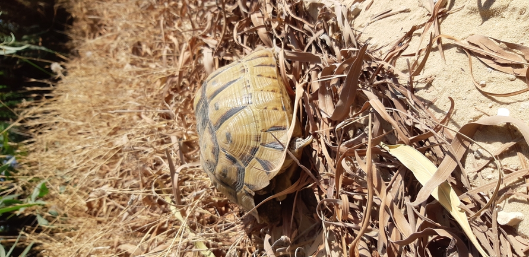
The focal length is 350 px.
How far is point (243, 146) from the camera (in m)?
0.366
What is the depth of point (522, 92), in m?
0.275
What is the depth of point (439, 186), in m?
0.284
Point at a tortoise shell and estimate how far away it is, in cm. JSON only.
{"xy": [245, 126], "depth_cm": 36.6}
